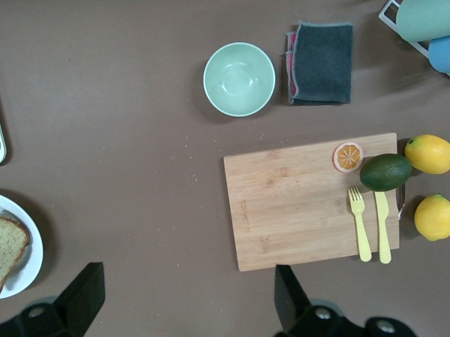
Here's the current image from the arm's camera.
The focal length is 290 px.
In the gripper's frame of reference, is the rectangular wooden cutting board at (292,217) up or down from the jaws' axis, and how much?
8.9 centimetres down
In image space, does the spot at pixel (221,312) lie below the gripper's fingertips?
yes
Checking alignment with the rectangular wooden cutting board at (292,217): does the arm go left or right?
right
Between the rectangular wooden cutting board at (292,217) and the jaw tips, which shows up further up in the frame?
the rectangular wooden cutting board at (292,217)
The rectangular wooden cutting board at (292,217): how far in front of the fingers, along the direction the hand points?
39.8 centimetres
